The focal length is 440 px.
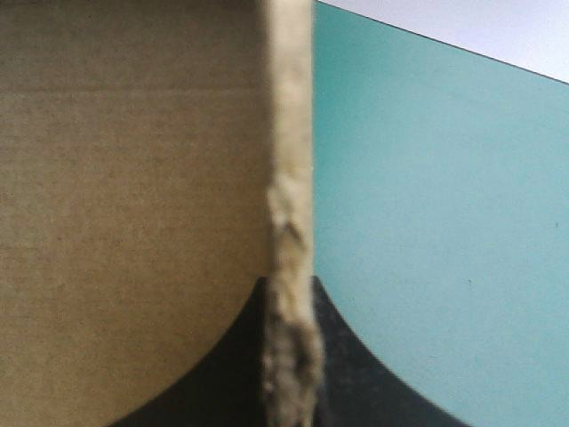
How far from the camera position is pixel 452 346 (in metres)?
0.34

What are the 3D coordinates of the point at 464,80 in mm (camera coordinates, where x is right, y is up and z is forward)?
(174, 108, 426)

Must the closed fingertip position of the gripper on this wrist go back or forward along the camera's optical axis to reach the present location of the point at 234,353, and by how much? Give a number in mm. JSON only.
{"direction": "back", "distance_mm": 42}

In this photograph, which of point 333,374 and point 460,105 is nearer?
point 333,374

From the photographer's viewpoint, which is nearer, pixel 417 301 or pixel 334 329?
pixel 334 329

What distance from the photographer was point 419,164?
0.40 m

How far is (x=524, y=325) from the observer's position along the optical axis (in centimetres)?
34.2

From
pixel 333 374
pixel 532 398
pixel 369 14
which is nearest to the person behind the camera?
pixel 333 374

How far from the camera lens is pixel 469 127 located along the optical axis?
0.41 m

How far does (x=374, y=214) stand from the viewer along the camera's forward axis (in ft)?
1.25

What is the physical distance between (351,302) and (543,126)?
238 millimetres

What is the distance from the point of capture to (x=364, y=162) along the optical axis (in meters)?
0.40

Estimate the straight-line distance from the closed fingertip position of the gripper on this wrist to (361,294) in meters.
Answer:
0.25

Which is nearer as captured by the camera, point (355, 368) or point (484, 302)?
point (355, 368)

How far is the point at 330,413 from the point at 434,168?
36.0cm

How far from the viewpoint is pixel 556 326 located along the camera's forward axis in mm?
340

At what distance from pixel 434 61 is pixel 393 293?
23.3 centimetres

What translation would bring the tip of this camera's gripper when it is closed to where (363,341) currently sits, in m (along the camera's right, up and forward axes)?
(0.061, -0.084, 0.223)

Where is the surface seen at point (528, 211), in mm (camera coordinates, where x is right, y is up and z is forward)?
(207, -16, 374)

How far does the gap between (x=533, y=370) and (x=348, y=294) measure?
145mm

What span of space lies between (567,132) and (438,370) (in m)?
0.24

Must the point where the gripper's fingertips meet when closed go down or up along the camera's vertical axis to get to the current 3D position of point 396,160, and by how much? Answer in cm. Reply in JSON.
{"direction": "up", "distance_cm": 6.1}

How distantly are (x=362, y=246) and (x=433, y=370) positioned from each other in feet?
0.35

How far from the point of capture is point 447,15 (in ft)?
1.49

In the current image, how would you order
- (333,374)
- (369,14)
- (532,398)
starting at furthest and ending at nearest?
(369,14)
(532,398)
(333,374)

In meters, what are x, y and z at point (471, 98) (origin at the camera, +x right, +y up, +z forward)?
(0.178, 0.089, 0.419)

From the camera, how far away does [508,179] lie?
1.267 ft
